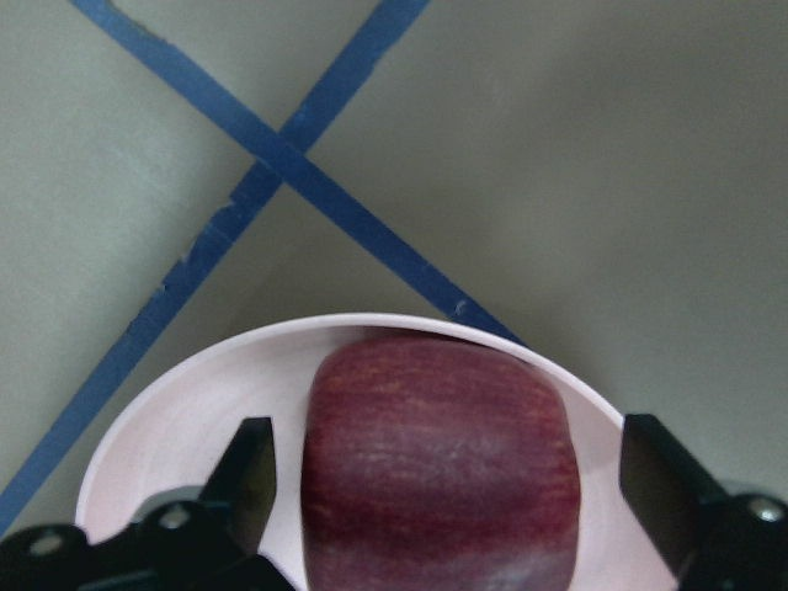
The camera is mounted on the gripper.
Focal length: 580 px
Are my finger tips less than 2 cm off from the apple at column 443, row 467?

Nope.

